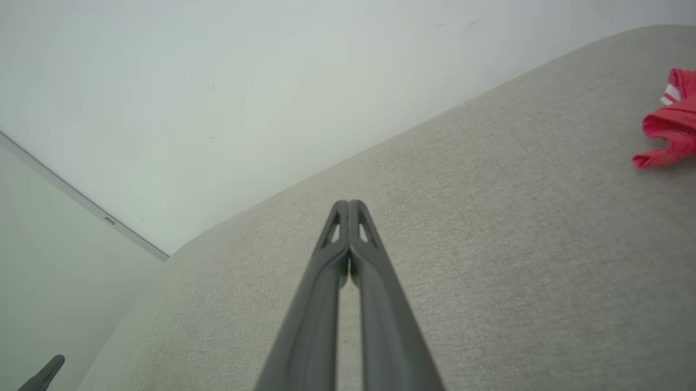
Does the spot at pixel (x=101, y=216) sit beyond the 51 centimeters mark from the camera?
yes
ok so the spot at pixel (x=529, y=302) and the spot at pixel (x=496, y=157), which one is further away from the camera in this shot
The spot at pixel (x=496, y=157) is the farther one.
What's the distance between the spot at pixel (x=375, y=69) and the spot at pixel (x=101, y=216)?
Somewhere around 107.7 centimeters.
Compare the depth of the spot at pixel (x=375, y=69) and the spot at pixel (x=140, y=253); which is closer to the camera?
The spot at pixel (x=375, y=69), by the look of it.
What's the z-distance of the spot at pixel (x=402, y=66) from the camera?
The camera is 55.2 centimeters from the spot at pixel (x=402, y=66).
Is the spot at pixel (x=601, y=280) less than 8 centimeters out from the lens?
no
